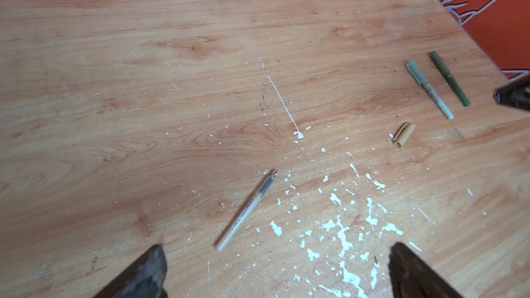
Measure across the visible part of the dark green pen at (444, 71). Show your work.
Real size ≈ 13.7 cm
Opposite edges: (431, 52), (468, 106)
Apparent size = √((468 − 431)² + (106 − 52)²) = 65 px
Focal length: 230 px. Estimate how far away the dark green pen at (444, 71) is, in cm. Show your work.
Depth = focal length × real size / apparent size = 230 × 13.7 / 65 = 48.5 cm
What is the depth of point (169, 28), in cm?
44.0
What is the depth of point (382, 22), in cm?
55.8
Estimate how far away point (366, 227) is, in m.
0.329
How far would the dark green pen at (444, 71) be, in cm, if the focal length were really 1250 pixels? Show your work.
Depth = focal length × real size / apparent size = 1250 × 13.7 / 65 = 263.5 cm
